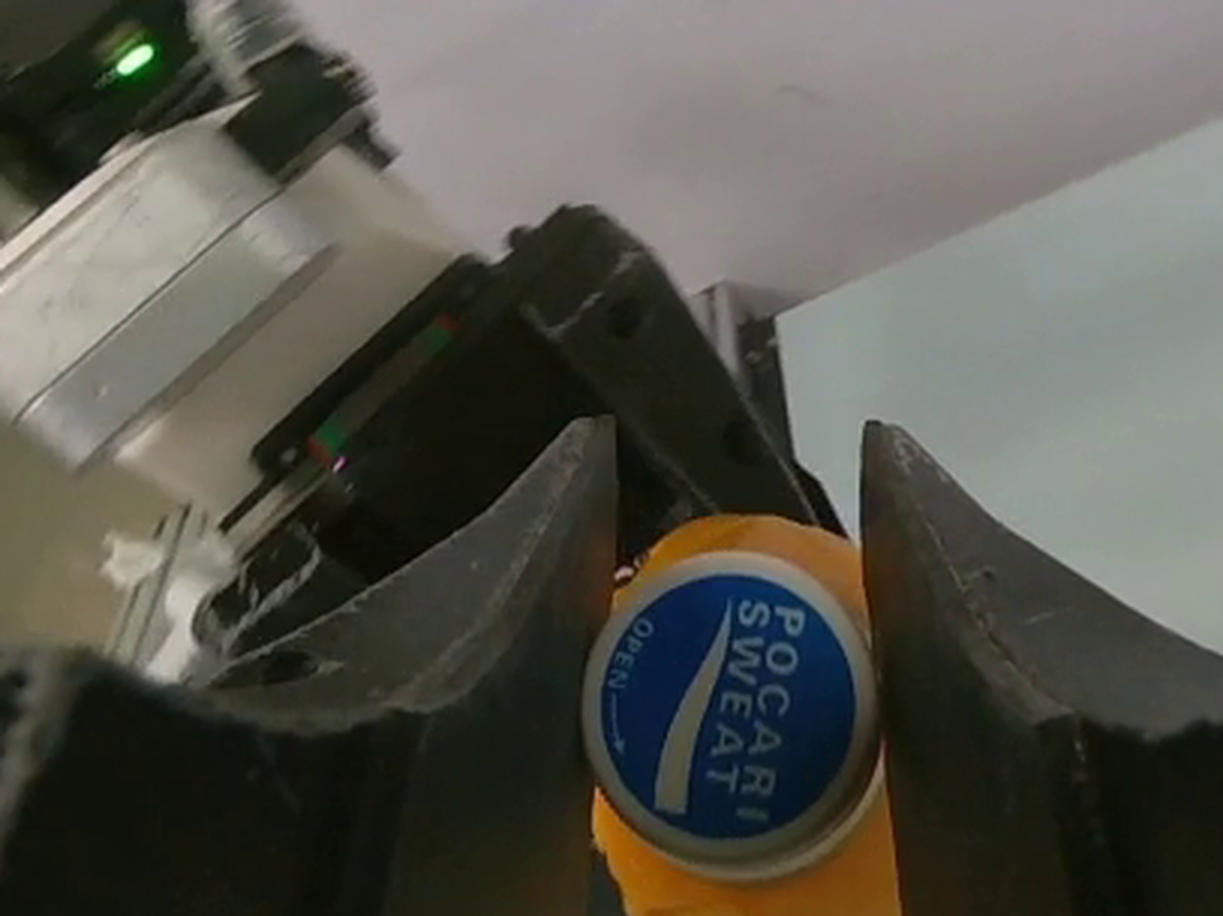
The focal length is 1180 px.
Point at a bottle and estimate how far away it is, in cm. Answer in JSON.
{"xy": [743, 827], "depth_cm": 10.1}
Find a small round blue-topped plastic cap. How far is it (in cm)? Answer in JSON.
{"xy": [728, 674], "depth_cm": 10.4}
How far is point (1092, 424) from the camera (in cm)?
64.3
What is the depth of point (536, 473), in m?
0.121
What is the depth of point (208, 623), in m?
0.184
